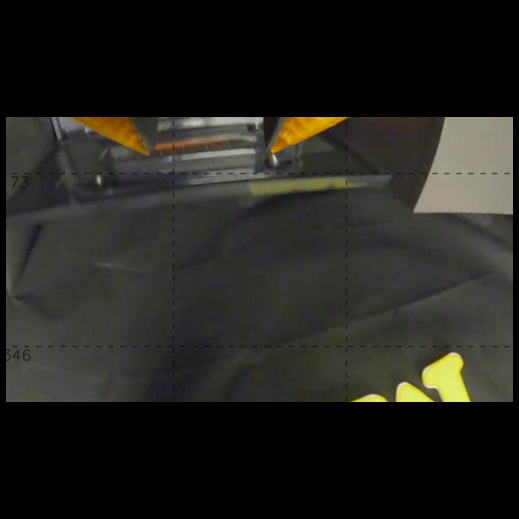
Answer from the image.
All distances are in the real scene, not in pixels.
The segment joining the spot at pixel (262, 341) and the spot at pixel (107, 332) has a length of 12.7 inches.
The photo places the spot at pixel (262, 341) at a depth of 19.6 inches.
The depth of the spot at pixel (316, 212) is 34.8 inches.
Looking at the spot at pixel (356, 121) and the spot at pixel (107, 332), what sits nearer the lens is the spot at pixel (356, 121).
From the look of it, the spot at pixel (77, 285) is 19.9 inches from the camera.
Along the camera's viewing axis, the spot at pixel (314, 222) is 32.6 inches out.
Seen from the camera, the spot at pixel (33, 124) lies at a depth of 16.9 inches.
